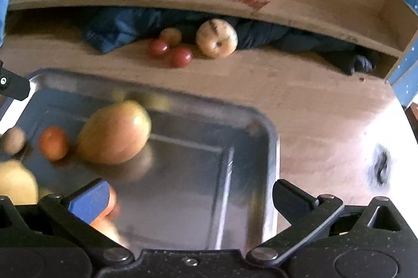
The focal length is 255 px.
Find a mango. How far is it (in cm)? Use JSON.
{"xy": [115, 133], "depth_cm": 20.2}
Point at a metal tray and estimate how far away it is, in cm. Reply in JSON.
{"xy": [188, 192], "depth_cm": 22.5}
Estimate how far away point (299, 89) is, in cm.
31.2
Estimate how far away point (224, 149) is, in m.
0.253
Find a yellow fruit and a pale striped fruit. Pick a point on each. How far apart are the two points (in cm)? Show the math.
Yellow fruit: pixel (7, 185), depth: about 15.5 cm
Pale striped fruit: pixel (217, 37), depth: about 29.8 cm
Offset in the image plane: about 23.1 cm
Depth offset = 29.8 - 15.5 = 14.3 cm
Total distance = sqrt(offset in the image plane^2 + depth offset^2) = sqrt(23.1^2 + 14.3^2) = 27.2 cm
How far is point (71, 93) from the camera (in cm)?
27.3
